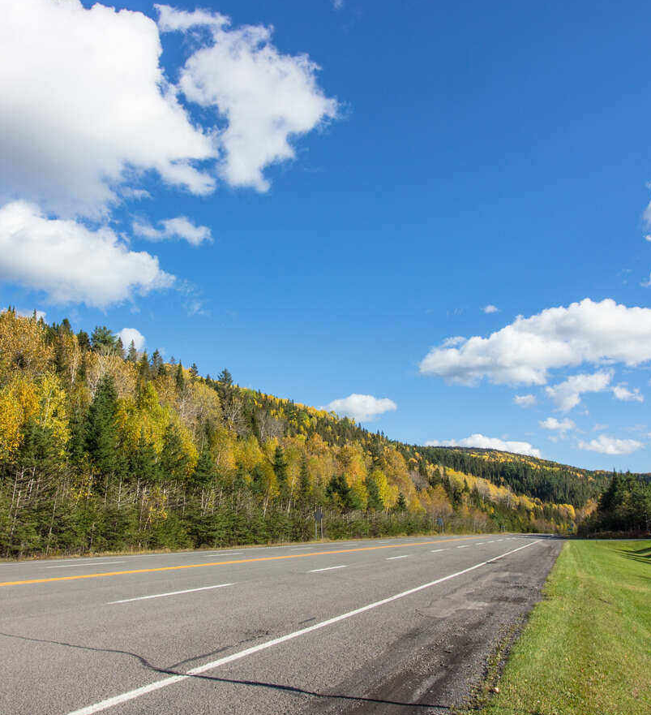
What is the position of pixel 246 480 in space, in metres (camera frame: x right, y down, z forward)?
(-8.75, 13.51, 49.42)

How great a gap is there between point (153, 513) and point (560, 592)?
3026cm

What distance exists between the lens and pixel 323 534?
5376cm

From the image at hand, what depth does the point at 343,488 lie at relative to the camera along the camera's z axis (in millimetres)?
68538

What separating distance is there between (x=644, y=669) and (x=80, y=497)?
3419 centimetres

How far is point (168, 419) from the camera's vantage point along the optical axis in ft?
141

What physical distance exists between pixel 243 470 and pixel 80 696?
50251mm

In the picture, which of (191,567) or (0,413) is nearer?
(191,567)

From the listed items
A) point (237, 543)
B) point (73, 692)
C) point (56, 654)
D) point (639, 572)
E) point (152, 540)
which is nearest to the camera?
point (73, 692)

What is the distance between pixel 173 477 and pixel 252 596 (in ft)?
112

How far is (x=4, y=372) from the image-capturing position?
38591 mm

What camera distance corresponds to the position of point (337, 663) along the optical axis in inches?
230

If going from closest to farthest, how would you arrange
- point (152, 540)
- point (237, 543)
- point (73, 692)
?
point (73, 692)
point (152, 540)
point (237, 543)

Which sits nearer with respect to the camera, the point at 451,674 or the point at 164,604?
the point at 451,674

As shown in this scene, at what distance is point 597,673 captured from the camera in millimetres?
5929

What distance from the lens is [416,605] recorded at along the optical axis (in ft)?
33.6

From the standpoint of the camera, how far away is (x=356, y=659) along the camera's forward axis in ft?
19.9

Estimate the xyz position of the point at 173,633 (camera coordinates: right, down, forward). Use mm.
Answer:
(-2300, 4165, 6772)

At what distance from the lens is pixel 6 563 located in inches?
716

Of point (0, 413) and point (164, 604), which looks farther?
point (0, 413)

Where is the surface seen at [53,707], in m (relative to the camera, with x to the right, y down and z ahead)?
(-2.55, 3.27, 4.18)

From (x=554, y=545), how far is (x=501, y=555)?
66.6 ft

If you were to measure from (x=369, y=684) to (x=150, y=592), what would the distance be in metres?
7.01
